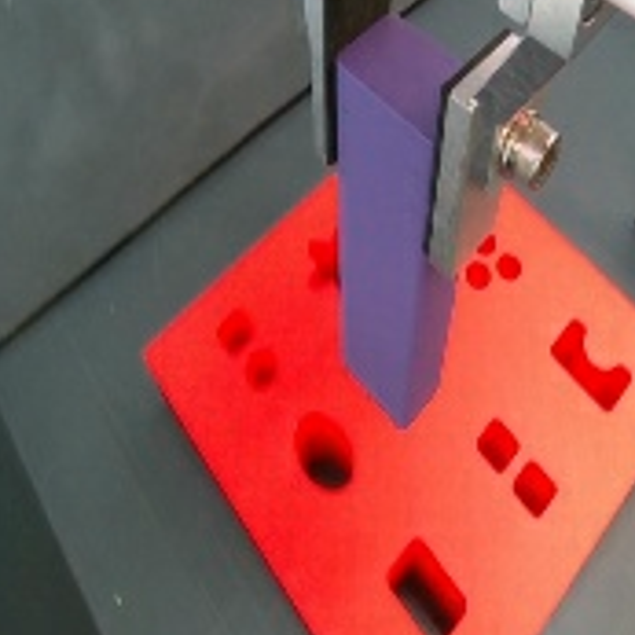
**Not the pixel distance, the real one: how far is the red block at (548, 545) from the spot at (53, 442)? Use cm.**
30.1 cm.

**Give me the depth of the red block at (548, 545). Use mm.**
279 mm.

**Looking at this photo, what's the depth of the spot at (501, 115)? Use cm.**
10.9 cm.

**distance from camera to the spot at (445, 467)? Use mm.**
299 mm.

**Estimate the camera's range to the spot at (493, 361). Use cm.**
32.1 cm.

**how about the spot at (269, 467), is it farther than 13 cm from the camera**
Yes.

